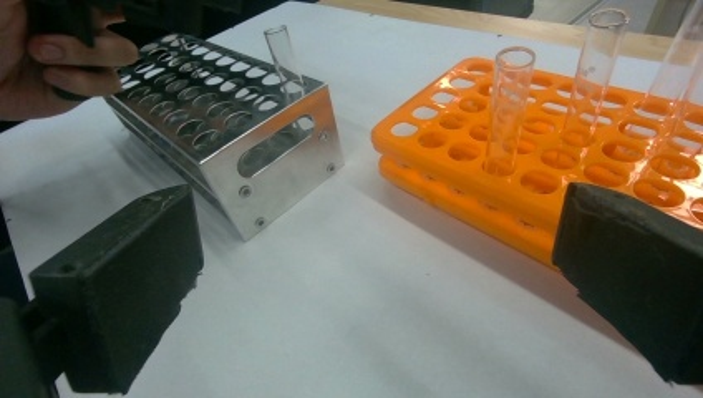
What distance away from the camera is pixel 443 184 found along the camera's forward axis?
22.2 centimetres

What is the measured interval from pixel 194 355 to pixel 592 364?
0.202m

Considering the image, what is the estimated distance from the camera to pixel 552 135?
20.7 centimetres

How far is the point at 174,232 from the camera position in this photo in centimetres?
7.5

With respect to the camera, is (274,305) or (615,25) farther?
(274,305)

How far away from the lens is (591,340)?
0.172 m

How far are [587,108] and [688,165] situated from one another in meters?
0.055

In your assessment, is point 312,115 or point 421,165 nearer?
point 421,165

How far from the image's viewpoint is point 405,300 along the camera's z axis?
20.3cm

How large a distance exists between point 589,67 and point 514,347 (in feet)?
0.456

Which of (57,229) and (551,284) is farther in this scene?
(57,229)

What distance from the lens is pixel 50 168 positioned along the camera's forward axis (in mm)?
371

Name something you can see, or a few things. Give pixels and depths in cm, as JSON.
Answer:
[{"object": "metal rack", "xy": [249, 125], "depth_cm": 22.3}]

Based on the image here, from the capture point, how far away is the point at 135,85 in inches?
11.79

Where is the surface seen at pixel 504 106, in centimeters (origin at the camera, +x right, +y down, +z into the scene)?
(6.8, -4.0, 15.8)

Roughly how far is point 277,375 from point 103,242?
0.489ft

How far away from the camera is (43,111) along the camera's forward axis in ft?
0.877

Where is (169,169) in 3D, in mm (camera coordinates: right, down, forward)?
(-168, -27, 333)
